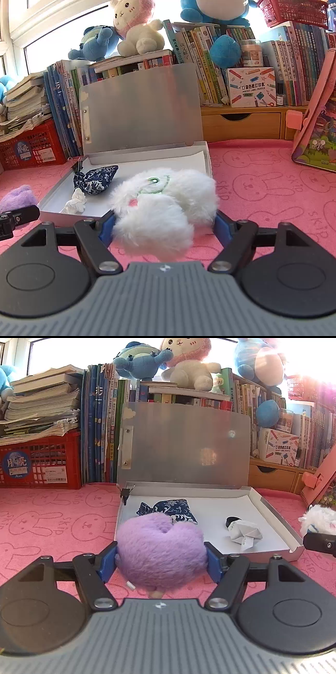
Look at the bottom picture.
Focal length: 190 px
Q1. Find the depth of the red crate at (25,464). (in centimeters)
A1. About 39cm from the camera.

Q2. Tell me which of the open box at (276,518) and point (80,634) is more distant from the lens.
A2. The open box at (276,518) is the farther one.

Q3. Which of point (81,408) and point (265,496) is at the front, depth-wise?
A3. Point (81,408), by the look of it.

